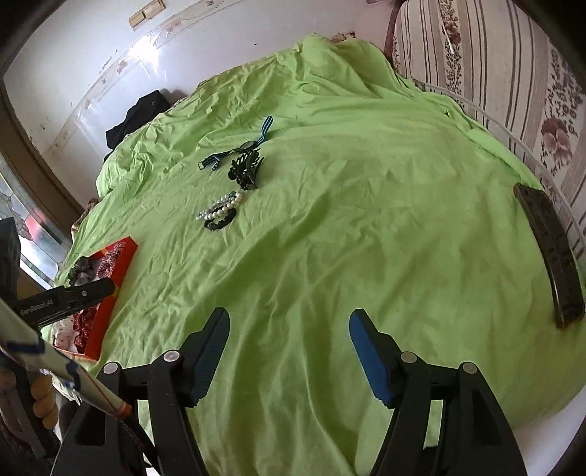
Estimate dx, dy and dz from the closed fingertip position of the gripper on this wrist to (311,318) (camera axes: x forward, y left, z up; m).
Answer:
(0.049, -0.017, -0.018)

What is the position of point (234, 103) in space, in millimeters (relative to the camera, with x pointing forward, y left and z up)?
(498, 149, 401)

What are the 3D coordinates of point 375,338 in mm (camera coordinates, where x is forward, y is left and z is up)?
(84, -36, -36)

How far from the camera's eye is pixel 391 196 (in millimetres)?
234

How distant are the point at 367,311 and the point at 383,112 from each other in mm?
371

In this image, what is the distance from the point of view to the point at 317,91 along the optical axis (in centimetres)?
40.1

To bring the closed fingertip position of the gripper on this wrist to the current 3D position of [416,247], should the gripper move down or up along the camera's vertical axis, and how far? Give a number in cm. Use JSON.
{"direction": "up", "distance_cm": 4.0}

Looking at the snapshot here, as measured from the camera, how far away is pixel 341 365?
0.501ft

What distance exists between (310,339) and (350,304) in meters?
0.043

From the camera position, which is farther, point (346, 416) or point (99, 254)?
point (99, 254)

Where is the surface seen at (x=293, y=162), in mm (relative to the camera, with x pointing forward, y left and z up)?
(357, -7, 151)

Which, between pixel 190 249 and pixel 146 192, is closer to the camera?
pixel 190 249

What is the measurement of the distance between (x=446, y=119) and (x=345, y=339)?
1.328ft

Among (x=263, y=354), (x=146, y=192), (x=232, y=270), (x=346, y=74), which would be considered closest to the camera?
(x=263, y=354)

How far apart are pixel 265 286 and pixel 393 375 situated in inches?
6.70

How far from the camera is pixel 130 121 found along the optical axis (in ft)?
1.994

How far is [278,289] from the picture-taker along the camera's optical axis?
21.5cm

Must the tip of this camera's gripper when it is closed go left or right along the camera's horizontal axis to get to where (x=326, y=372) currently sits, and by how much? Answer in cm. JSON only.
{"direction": "right", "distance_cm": 2.7}

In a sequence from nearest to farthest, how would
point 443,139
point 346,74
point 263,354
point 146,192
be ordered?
1. point 263,354
2. point 443,139
3. point 346,74
4. point 146,192

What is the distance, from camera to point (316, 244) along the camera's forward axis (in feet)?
0.774

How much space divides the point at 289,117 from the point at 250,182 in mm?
230

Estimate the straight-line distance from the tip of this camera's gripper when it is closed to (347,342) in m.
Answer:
0.063

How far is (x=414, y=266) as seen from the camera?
16.7 cm

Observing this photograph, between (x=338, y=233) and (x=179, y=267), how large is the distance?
22.6 cm

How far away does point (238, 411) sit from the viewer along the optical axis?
15.0 cm

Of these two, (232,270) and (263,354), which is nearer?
(263,354)

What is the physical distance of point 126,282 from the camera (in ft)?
1.084
